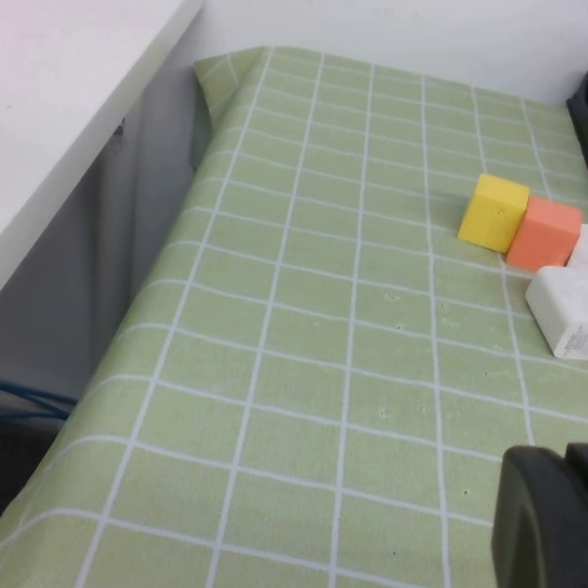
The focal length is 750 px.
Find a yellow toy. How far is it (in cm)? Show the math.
Location: (496, 212)
Edges: (483, 245), (505, 180)
Size in pixels = √((505 - 483)² + (245 - 180)²) = 69 px
Actual size ≈ 4.6 cm
Depth = focal length · actual size / size in pixels = 750 · 4.6 / 69 = 50.0 cm
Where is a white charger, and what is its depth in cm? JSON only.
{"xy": [584, 319], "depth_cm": 42.3}
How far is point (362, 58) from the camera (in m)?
0.72
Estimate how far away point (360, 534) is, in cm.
32.4
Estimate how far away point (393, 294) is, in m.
0.46
